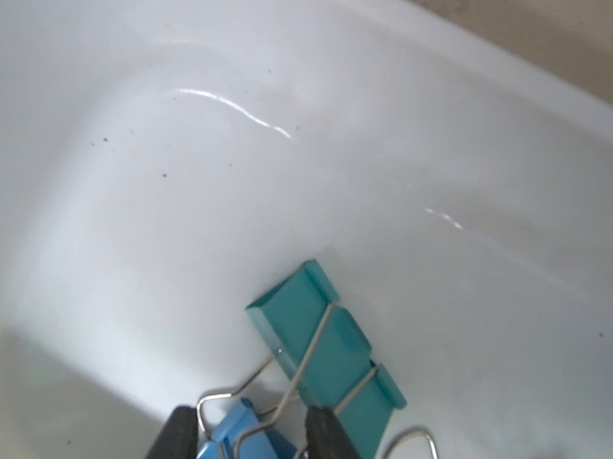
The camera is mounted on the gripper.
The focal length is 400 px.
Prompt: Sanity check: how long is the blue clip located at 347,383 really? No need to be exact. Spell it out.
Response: Six centimetres

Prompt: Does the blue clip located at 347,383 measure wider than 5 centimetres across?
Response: No

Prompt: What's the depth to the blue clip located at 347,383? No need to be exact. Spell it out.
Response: Thirteen centimetres

